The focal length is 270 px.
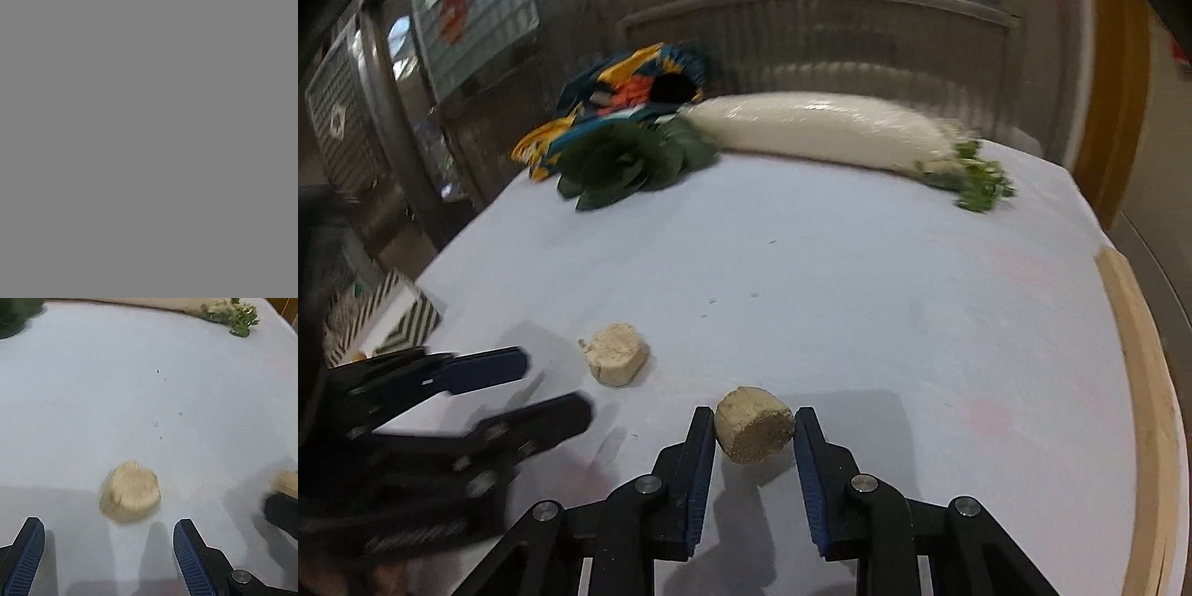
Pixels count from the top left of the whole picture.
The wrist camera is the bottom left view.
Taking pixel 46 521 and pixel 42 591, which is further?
pixel 46 521

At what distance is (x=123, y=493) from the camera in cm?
12.8

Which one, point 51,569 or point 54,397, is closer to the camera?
point 51,569

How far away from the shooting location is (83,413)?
0.583 feet

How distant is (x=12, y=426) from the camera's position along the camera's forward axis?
158mm

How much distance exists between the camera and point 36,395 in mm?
179

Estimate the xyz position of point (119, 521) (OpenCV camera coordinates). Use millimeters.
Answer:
(-15, 39, 136)

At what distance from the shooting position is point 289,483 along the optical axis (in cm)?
13.5

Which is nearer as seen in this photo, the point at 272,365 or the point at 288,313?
the point at 272,365

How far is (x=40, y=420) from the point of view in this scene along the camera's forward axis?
0.544 ft

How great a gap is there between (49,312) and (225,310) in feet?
0.72

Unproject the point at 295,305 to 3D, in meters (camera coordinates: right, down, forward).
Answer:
(0.382, -0.352, 0.530)

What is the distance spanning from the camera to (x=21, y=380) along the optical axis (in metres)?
0.18

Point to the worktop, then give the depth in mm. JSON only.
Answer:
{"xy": [68, 421], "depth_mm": 171}

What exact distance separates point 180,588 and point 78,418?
123 mm

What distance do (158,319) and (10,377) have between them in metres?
0.19

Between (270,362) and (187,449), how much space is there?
0.20m

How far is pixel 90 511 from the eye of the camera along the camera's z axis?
137 mm
